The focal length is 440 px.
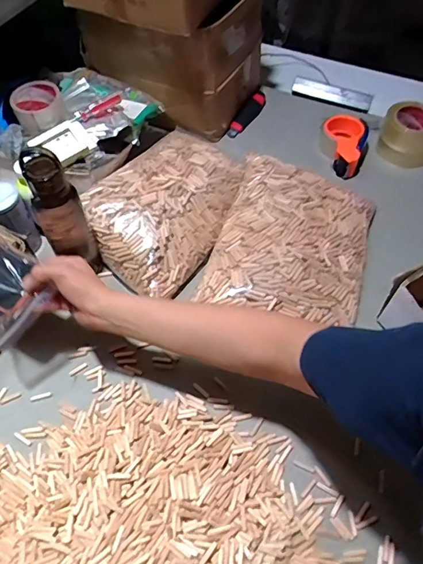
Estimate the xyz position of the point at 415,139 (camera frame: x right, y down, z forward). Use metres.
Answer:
(0.403, -0.281, 0.873)

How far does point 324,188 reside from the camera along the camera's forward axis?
772 mm

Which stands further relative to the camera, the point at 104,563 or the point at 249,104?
the point at 249,104

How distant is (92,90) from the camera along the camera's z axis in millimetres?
925

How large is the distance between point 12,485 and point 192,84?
0.768 metres

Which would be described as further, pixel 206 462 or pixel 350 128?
pixel 350 128

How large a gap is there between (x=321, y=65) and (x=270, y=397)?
3.550 feet

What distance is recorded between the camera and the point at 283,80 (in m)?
1.367

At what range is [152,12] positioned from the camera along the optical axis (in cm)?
75.9

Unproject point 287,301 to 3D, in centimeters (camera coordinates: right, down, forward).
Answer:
(11.5, 2.9, 66.7)

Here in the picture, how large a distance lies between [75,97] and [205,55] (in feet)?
0.950

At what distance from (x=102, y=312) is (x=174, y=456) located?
0.710 feet

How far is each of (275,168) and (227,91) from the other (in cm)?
31.5

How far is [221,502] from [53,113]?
71.9 cm

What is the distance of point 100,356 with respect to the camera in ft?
2.223

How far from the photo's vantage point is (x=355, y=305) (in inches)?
28.02

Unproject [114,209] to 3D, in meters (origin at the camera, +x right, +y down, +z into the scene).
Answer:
(-0.164, -0.121, 0.744)

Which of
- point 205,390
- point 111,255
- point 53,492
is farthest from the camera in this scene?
point 111,255

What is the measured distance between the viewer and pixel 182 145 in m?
0.846

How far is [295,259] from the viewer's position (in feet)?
2.307

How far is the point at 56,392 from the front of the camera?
654 millimetres

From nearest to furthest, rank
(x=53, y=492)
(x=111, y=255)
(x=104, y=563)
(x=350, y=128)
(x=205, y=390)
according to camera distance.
(x=104, y=563)
(x=53, y=492)
(x=205, y=390)
(x=111, y=255)
(x=350, y=128)

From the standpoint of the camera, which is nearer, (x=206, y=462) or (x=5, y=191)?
(x=206, y=462)
